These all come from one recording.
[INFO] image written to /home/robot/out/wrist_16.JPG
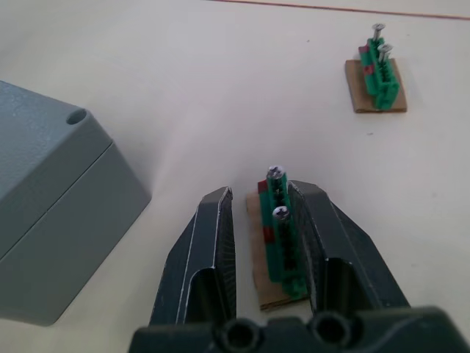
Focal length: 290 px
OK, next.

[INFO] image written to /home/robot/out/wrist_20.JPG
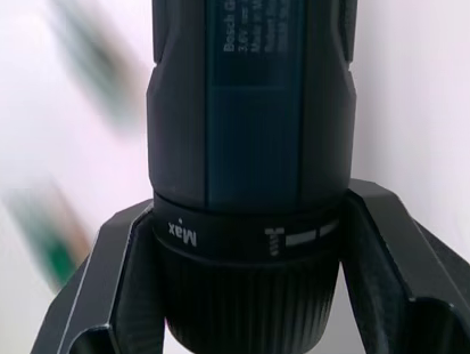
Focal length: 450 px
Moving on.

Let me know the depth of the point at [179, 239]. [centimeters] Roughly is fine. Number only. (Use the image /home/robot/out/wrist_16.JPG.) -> 7
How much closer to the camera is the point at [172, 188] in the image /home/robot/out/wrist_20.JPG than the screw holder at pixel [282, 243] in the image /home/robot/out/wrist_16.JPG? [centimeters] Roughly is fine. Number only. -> 2
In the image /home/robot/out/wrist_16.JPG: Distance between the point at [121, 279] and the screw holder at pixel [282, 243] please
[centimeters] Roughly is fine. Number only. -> 7
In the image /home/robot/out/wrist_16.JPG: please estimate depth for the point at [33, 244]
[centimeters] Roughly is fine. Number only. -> 9
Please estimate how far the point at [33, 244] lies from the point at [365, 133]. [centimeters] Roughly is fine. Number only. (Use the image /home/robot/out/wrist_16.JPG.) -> 15
